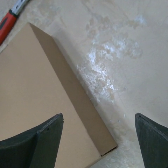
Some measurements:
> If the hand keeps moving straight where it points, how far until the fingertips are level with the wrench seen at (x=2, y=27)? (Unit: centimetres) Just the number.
28.9
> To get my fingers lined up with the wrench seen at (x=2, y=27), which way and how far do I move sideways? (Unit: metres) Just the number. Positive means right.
-0.247
